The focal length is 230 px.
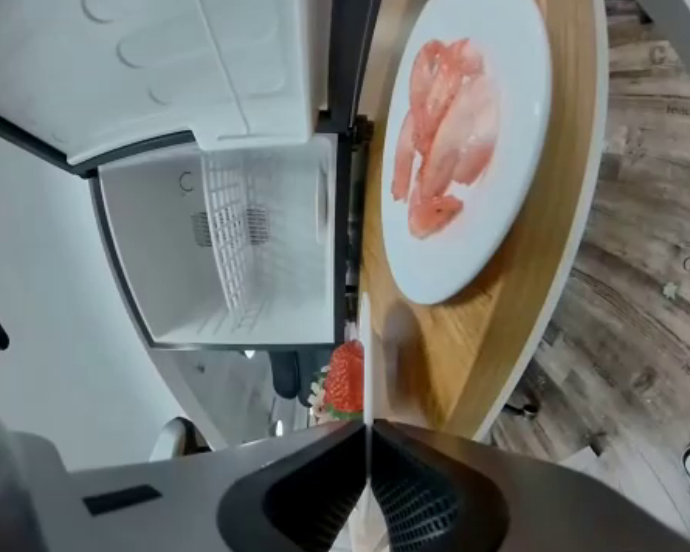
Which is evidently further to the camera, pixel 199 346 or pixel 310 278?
pixel 310 278

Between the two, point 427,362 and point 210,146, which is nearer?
point 427,362

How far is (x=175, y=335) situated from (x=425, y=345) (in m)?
0.555

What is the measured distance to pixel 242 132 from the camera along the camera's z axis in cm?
22.2

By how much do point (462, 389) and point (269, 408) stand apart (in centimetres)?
605.3

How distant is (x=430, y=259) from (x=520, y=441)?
1.180 m

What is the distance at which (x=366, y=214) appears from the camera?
0.355 meters

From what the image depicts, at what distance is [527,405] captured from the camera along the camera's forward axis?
691mm

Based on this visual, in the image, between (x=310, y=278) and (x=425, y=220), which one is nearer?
(x=425, y=220)

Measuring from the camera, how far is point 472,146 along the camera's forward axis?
64mm

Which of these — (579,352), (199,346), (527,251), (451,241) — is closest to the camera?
(527,251)

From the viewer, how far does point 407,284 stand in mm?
125

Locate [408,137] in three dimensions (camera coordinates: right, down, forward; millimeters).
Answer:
(35, -82, 127)

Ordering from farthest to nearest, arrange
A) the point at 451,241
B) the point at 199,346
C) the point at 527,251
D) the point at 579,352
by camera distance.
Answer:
the point at 579,352
the point at 199,346
the point at 451,241
the point at 527,251

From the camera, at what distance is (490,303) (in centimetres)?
7.2

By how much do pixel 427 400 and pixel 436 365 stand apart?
31mm

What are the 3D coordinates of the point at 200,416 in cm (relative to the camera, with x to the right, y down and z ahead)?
(-145.7, 131.4, 189.0)

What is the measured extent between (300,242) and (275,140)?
376 millimetres

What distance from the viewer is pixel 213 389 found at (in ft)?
11.110

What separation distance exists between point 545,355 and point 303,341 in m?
0.891

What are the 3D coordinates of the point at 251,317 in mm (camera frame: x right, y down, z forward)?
(-222, 93, 539)

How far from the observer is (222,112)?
19.7cm

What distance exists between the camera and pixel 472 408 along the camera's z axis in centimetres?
8.7
